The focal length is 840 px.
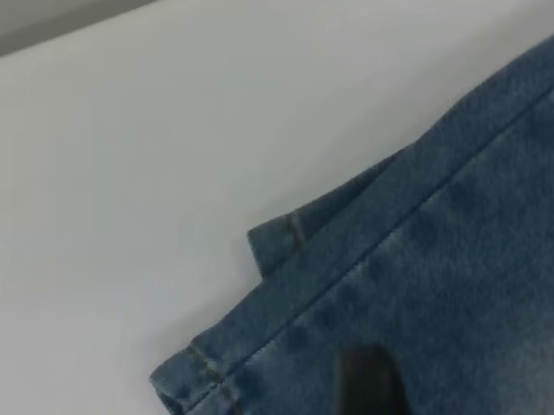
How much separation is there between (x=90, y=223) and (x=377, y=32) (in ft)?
0.42

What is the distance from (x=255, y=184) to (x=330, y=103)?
0.04 metres

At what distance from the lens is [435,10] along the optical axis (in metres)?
0.31

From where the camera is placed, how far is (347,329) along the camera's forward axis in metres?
0.28

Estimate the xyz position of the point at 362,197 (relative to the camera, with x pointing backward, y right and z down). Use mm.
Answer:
(-291, 29, -4)

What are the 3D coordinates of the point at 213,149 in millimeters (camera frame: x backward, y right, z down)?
(-314, -24, -22)

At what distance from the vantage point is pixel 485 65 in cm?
30.4

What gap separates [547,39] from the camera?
0.30 metres

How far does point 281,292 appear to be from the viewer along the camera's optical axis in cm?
29.1

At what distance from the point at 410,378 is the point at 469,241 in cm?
4.9

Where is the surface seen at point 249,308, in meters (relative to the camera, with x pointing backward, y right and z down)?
(-0.292, -0.010, 0.035)

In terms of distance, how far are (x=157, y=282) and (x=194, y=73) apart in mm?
81

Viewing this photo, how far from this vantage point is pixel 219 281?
0.992 ft

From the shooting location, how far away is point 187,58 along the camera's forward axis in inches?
12.74

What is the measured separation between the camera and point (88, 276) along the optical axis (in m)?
0.31

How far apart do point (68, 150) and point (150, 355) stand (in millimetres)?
87

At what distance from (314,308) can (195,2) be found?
0.13 metres

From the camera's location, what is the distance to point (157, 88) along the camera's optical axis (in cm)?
32.3
